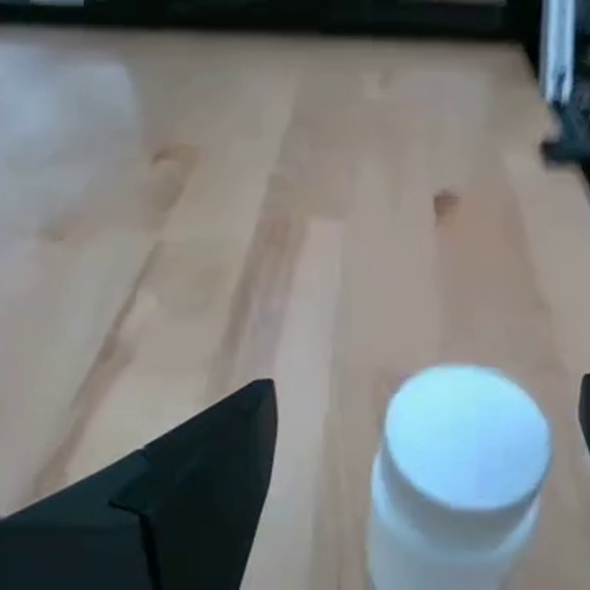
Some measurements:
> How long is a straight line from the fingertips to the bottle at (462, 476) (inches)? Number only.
0.7
